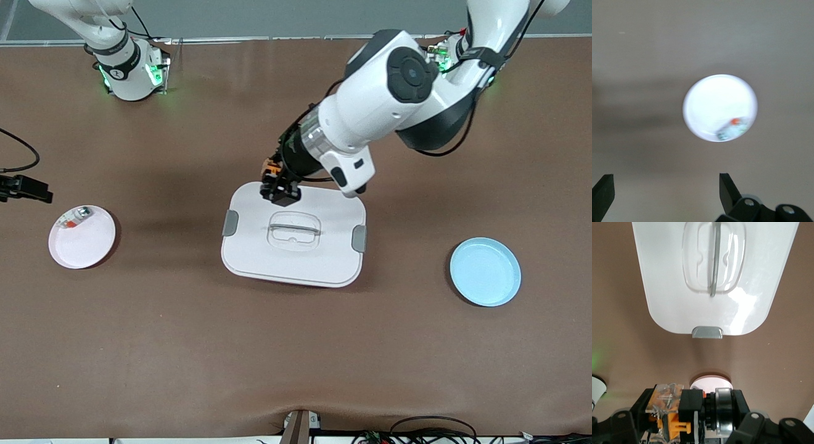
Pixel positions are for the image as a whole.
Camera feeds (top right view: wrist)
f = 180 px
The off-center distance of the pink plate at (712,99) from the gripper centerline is 0.103 meters to the right.
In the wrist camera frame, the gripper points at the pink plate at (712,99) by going up.
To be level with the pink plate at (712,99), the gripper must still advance 0.325 meters.
